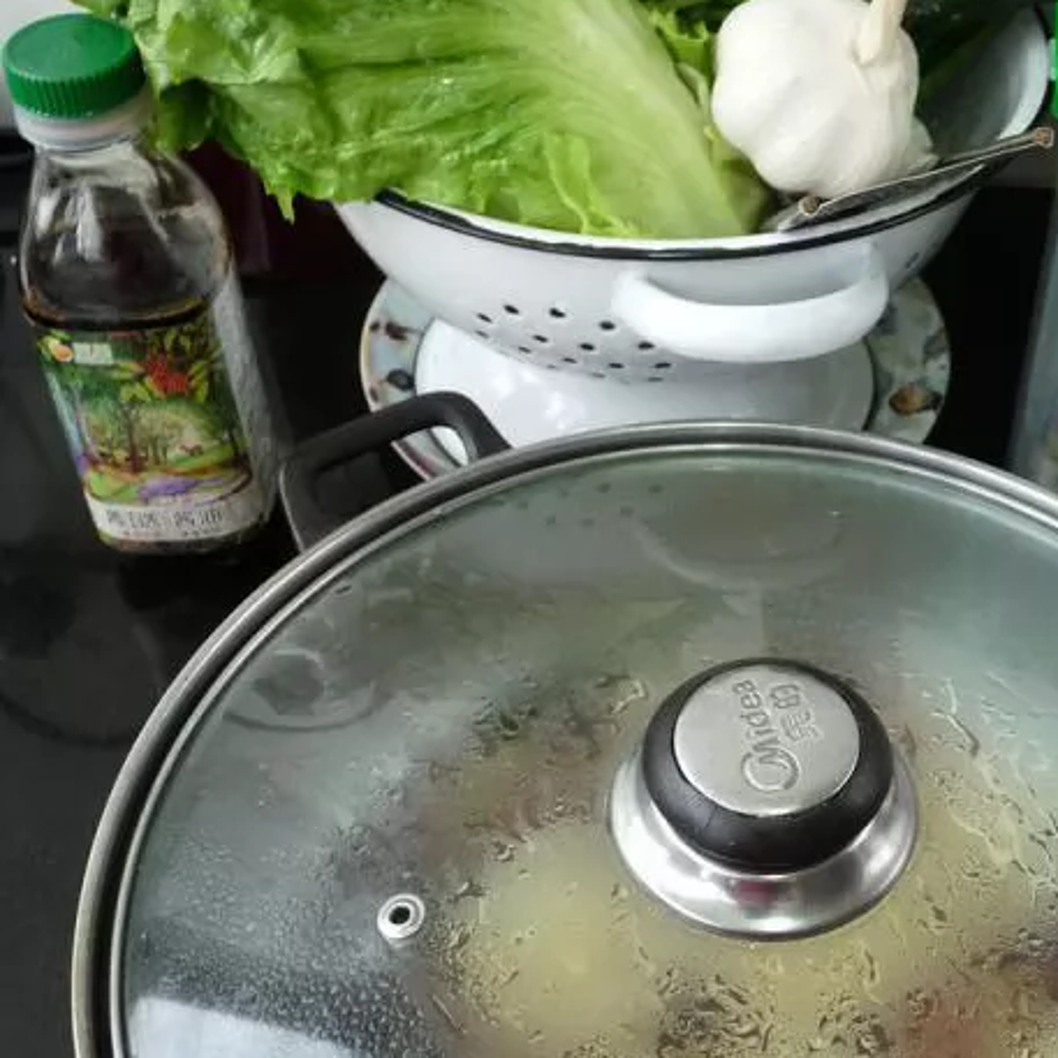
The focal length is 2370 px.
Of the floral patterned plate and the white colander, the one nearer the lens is the white colander.
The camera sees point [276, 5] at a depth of 67.1 centimeters.
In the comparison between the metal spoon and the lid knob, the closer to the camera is the lid knob.
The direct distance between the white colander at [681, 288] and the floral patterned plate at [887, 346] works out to 18.1 centimeters.
